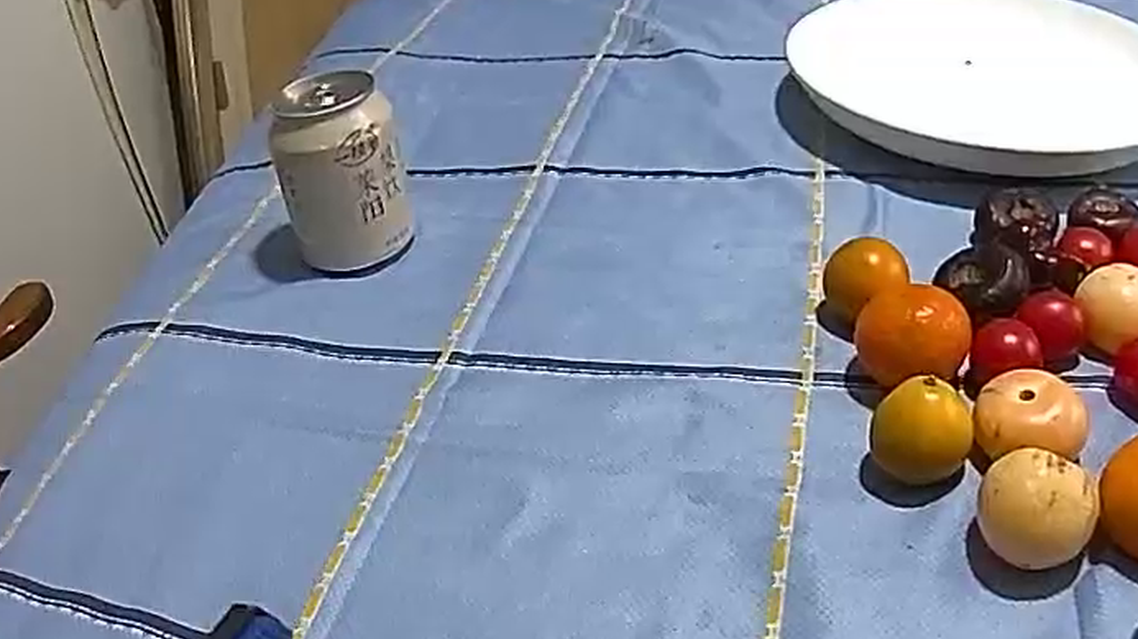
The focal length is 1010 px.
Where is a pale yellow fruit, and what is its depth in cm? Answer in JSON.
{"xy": [1038, 501], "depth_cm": 30.6}
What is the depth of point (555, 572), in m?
0.334
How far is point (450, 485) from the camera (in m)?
0.370
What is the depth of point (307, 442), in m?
0.390
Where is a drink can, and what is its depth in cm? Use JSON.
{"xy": [335, 160], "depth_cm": 45.1}
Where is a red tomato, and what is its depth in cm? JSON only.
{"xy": [1056, 324], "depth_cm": 39.6}
